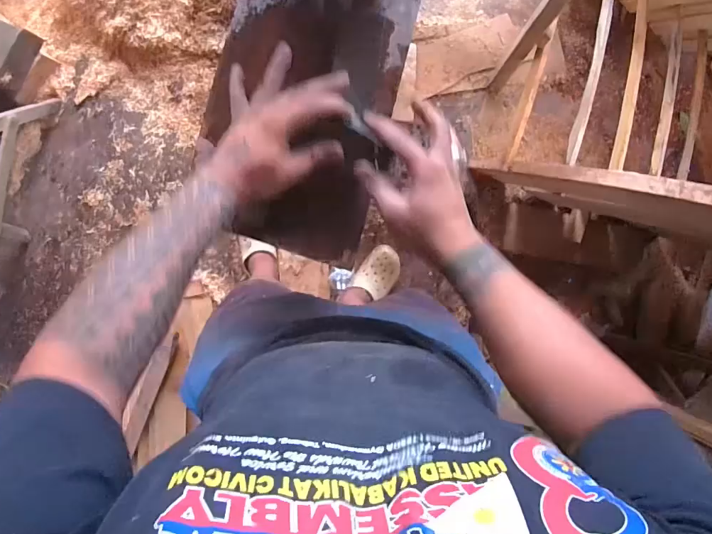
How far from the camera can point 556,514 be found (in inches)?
7.24

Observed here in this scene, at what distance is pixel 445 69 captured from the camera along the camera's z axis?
1.41 m

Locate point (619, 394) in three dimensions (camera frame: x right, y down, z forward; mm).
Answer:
(252, 123, 352)

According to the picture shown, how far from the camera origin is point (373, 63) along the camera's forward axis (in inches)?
19.05

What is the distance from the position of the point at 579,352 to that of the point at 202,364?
1.733ft

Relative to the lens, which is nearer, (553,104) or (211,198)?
(211,198)

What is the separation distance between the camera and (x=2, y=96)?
3.650 feet

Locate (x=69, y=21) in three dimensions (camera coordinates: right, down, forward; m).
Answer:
(-1.151, -0.982, 1.274)

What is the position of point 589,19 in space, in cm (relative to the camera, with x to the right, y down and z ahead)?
(104.0, -108.6, 151.0)

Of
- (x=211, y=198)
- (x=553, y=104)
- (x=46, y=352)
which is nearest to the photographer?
(x=46, y=352)

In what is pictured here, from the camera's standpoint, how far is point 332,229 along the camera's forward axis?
19.84 inches

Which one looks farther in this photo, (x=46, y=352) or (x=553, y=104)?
(x=553, y=104)

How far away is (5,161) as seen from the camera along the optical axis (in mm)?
1099

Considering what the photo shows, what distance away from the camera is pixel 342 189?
0.48 metres

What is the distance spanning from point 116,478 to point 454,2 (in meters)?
1.69

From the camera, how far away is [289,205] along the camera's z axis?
49.4 centimetres

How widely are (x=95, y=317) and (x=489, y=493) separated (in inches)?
12.63

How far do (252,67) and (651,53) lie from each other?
222.3 cm

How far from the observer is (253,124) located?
0.43 metres

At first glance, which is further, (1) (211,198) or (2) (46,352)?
(1) (211,198)

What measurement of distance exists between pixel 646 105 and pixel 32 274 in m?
2.85

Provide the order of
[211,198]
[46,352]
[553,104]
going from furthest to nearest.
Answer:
[553,104] → [211,198] → [46,352]

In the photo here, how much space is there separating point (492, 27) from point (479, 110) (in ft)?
1.14
